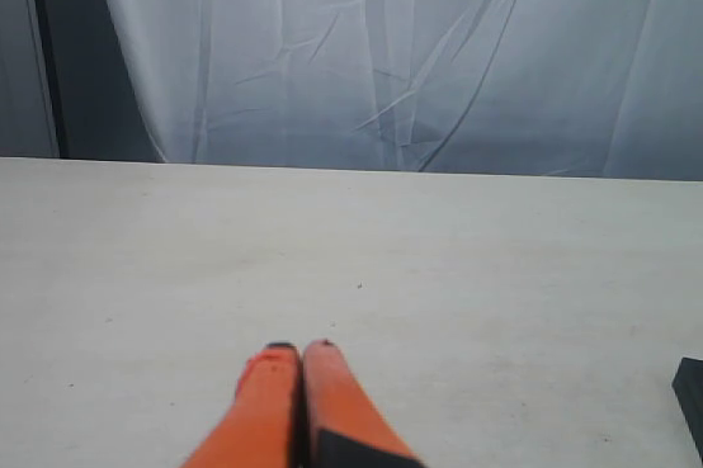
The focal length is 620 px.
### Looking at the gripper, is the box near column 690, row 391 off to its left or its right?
Right

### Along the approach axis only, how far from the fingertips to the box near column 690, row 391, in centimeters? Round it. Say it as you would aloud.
Twenty-two centimetres

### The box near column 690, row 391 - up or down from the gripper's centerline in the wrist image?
Down

